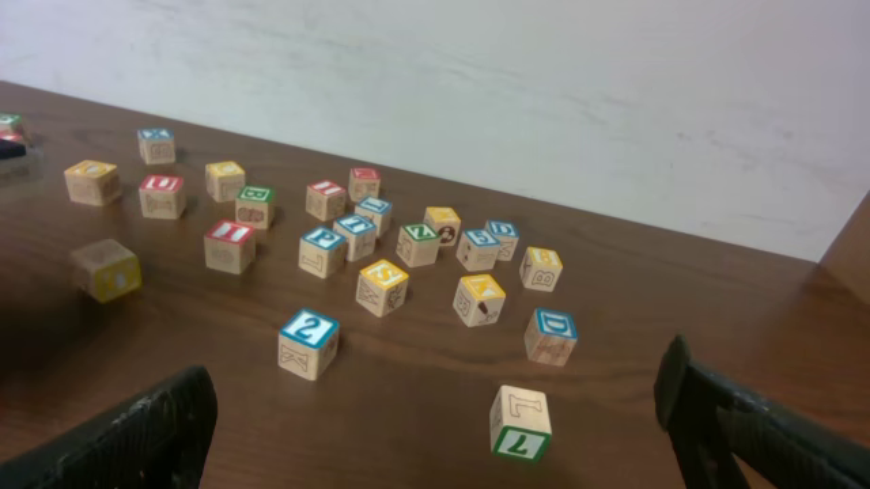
- What is the remaining forward travel for the fingers to reach the yellow-faced cube at (382, 285)? Use a full sentence.
- The axial distance from the jaws to the yellow-faced cube at (382, 285) is 22.6 cm.
- Tell me the sideways distance I'd have to cover to line up with the yellow-faced cube at (382, 285). Use a full sentence.
- Lining my fingers up with the yellow-faced cube at (382, 285) takes a sideways move of 3.9 cm left.
- what in-plane offset gets the end effector aligned with the green-lettered cube at (521, 432) in the wrist cam view
Use a full sentence.
- Along its own axes, the gripper should go toward the green-lettered cube at (521, 432) by 5.3 cm right and 13.9 cm down.
- Advance the TCP 7 cm along its approach direction: would it remain short of the green-lettered cube at (521, 432)? Return a boolean.
- True
